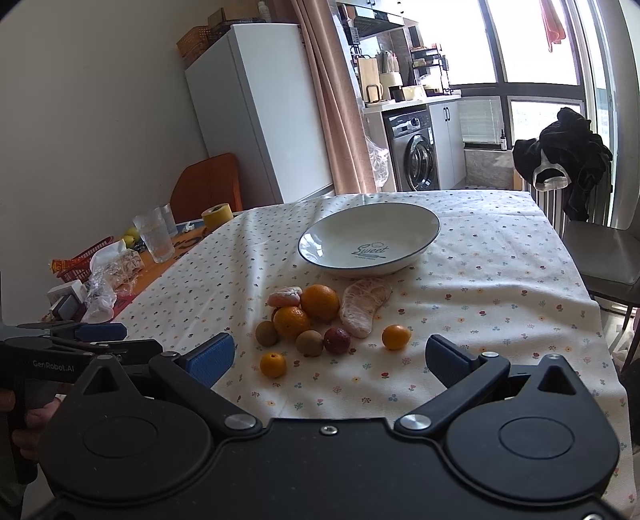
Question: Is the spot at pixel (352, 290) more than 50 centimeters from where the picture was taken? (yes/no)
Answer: no

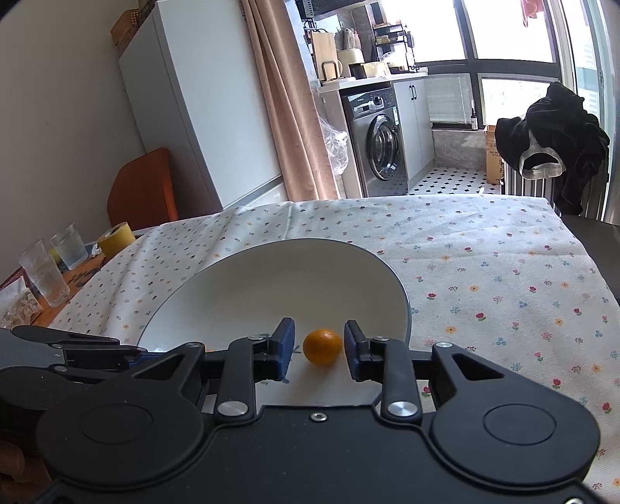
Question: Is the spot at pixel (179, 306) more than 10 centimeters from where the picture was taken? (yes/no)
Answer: yes

